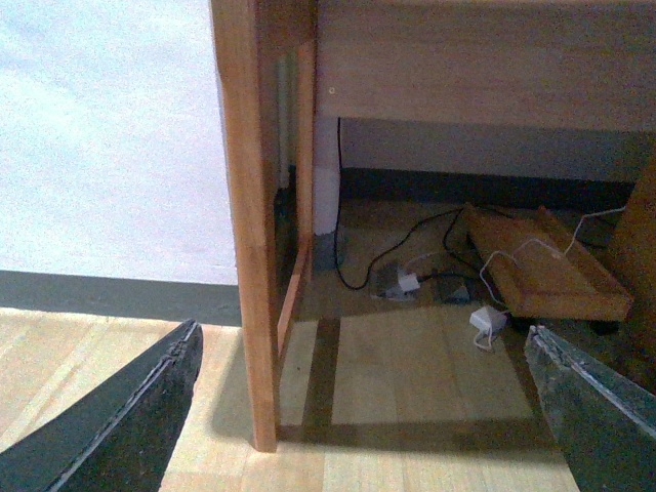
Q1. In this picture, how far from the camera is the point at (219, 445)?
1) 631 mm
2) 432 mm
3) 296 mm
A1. 1)

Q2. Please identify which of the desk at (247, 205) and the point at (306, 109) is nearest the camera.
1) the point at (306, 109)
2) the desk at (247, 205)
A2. 2)

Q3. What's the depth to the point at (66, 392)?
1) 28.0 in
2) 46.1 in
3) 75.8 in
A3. 1)

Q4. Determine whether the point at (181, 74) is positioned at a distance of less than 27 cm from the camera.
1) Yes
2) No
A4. 2)

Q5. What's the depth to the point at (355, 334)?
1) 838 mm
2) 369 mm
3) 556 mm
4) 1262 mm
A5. 1)

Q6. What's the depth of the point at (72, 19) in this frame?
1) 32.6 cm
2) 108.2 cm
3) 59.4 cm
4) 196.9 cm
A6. 3)

